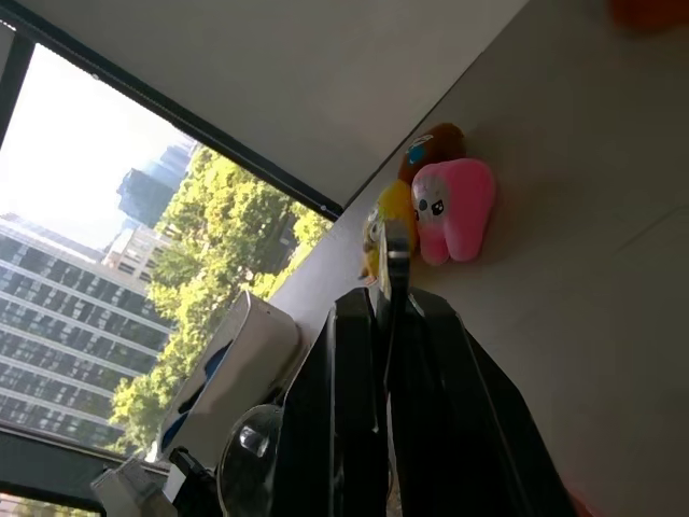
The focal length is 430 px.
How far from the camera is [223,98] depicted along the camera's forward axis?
0.756 meters

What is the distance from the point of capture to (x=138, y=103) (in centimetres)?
79.1

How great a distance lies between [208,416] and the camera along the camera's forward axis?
570 mm

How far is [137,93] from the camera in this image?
2.501 ft

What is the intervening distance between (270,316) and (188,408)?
0.201 m

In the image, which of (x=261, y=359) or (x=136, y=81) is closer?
(x=261, y=359)

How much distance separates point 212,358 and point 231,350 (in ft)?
0.355

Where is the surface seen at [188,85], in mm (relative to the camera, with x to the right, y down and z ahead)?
(-272, -315, 751)

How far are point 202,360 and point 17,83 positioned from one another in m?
0.775

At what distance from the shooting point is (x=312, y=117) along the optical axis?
2.511ft

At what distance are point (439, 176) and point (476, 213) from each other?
4.7 cm

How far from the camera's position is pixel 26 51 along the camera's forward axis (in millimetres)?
809

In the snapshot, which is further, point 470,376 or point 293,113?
point 293,113

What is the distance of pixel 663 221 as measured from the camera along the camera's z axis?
0.820ft

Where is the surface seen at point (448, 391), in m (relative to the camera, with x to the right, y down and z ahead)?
(0.016, 0.019, 0.063)

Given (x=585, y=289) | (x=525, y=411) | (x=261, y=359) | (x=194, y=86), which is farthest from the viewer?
(x=194, y=86)

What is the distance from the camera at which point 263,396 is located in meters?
0.591

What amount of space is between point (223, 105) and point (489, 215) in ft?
1.890

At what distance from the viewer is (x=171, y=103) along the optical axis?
768mm

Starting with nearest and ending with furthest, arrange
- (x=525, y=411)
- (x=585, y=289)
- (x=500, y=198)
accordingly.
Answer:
1. (x=525, y=411)
2. (x=585, y=289)
3. (x=500, y=198)

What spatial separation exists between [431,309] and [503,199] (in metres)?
0.331

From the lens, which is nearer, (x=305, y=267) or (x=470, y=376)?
(x=470, y=376)

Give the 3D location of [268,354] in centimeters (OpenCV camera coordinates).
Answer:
(-9.7, 12.6, 57.2)
